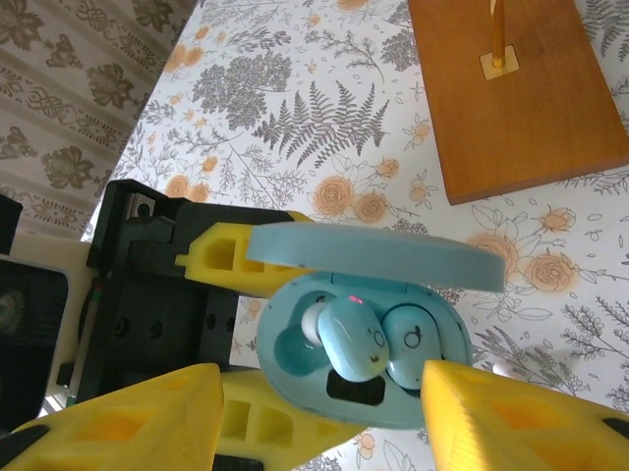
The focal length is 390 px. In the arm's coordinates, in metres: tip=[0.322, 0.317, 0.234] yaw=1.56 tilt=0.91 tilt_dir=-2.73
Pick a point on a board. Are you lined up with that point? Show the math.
Board: at (521, 88)
Going straight down, the gripper lands at: (342, 380)
Offset right in the image ≈ 0.079 m
Offset up in the image ≈ 0.208 m
Image right, in the arm's axes = (cos(yaw), sin(yaw)) = (cos(1.56), sin(1.56)) = (0.011, 1.000)
Image up, in the arm's axes = (-sin(yaw), cos(yaw)) = (-1.000, 0.011)
Move = offset right × image right + offset up × image up = 0.079 × (0.011, 1.000) + 0.208 × (-1.000, 0.011) = (-0.207, 0.081) m
Goal = tip + move = (0.322, 0.317) + (-0.207, 0.081) = (0.115, 0.398) m
Length of the move = √((-0.207)² + 0.081²) = 0.222 m
Lined up (within 0.02 m)? 0.222 ≥ 0.02, so no
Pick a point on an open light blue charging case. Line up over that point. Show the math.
Open light blue charging case: at (285, 355)
Going straight down, the gripper lands at: (342, 380)
Offset right in the image ≈ -0.015 m
Offset up in the image ≈ 0.007 m
Image right, in the arm's axes = (cos(yaw), sin(yaw)) = (cos(1.56), sin(1.56)) = (0.011, 1.000)
Image up, in the arm's axes = (-sin(yaw), cos(yaw)) = (-1.000, 0.011)
Move = offset right × image right + offset up × image up = -0.015 × (0.011, 1.000) + 0.007 × (-1.000, 0.011) = (-0.007, -0.015) m
Goal = tip + move = (0.322, 0.317) + (-0.007, -0.015) = (0.315, 0.302) m
Length of the move = √((-0.007)² + (-0.015)²) = 0.017 m
Lined up already (within 0.02 m)? 0.017 < 0.02, so yes
